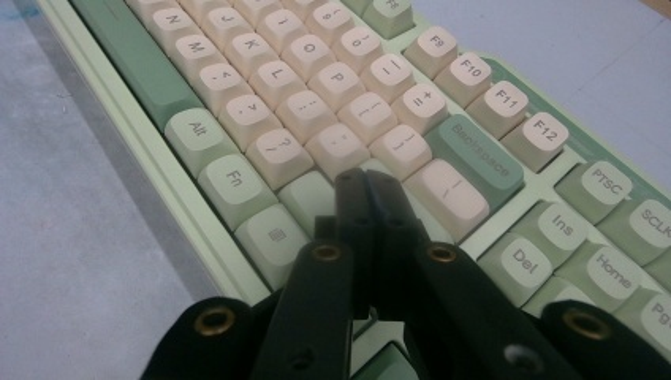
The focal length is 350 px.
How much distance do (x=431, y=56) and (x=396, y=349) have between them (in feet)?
0.372

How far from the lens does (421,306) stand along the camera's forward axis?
68 millimetres

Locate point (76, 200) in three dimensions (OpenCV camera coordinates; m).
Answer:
(-0.095, 0.004, 0.126)

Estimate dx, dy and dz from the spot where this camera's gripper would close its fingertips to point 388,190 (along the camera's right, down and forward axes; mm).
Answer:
(5, -6, -23)

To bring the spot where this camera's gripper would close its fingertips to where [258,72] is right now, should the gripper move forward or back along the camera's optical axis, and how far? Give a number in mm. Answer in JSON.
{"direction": "forward", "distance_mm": 19}

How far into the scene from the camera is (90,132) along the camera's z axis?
14.1 cm

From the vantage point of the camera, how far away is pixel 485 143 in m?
0.124

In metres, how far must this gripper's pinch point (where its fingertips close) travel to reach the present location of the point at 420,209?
0.020

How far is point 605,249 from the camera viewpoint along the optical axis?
0.357 ft

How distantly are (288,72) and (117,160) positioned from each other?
7.7 cm

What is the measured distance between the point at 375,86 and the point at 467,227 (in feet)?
0.210

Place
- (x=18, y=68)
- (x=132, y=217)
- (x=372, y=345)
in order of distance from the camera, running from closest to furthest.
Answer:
1. (x=372, y=345)
2. (x=132, y=217)
3. (x=18, y=68)

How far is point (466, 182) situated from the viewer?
11.8cm

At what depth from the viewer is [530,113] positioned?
136mm

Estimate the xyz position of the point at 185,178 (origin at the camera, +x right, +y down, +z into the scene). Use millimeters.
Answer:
(-50, -4, 115)

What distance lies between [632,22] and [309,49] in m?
0.273

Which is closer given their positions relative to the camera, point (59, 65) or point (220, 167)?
point (220, 167)

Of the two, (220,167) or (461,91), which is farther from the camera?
(461,91)

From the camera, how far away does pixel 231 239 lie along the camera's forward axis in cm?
10.7

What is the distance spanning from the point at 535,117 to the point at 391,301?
9.6cm

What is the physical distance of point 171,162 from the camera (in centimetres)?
11.7

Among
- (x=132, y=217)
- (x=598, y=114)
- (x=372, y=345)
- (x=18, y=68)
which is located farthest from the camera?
(x=598, y=114)

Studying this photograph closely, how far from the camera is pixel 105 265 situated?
117mm

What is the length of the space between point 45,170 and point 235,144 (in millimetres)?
77

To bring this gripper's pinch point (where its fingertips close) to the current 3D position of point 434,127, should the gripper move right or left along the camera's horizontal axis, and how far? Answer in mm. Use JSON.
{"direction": "right", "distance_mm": 29}

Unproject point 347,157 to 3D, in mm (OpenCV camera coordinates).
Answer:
(4, -11, 118)

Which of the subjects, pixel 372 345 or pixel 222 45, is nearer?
pixel 372 345
